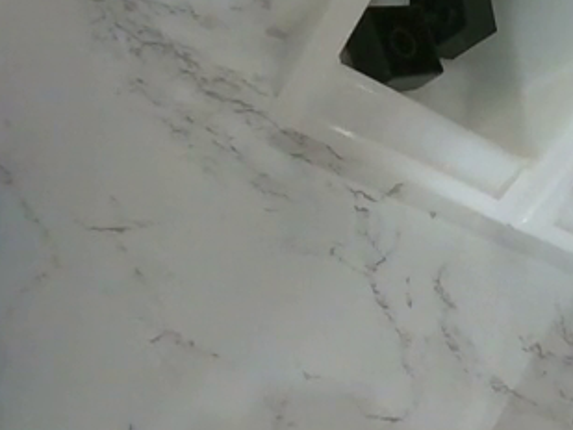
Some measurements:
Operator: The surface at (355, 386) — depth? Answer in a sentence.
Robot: The surface at (355, 386) has a depth from the camera of 28.0 centimeters.
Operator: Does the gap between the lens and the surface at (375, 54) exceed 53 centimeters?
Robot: No
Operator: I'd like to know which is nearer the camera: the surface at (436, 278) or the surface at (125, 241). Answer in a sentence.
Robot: In this photo, of the surface at (436, 278) and the surface at (125, 241), the one closer to the camera is the surface at (125, 241).
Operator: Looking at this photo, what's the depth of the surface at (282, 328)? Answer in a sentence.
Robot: From the viewpoint of this photo, the surface at (282, 328) is 27.1 centimeters away.
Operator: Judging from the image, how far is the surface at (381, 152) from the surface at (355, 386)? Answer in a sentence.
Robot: Taking depth into account, the surface at (381, 152) and the surface at (355, 386) are 9.1 centimeters apart.
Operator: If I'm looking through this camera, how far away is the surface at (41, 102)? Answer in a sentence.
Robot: The surface at (41, 102) sits 25.0 centimeters from the camera.
